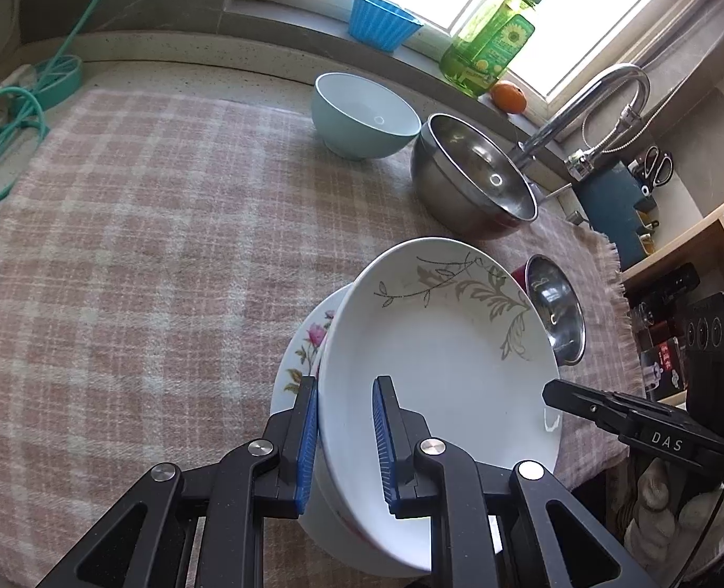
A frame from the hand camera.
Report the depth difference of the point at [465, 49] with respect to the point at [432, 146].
~14.5 centimeters
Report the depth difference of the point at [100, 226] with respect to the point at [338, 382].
~3.0 centimeters
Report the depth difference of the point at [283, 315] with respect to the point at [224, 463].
~13.4 centimeters
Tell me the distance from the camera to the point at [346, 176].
~28.5 centimeters
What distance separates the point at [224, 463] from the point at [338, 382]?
~6.8 centimeters
